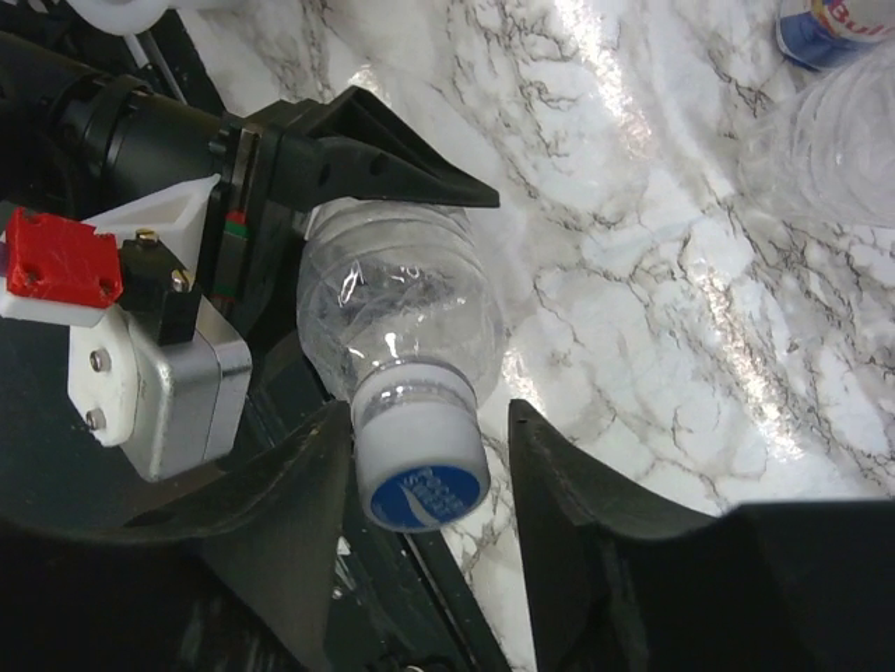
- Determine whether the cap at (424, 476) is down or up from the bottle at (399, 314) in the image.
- down
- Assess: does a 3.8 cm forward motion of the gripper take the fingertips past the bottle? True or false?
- true
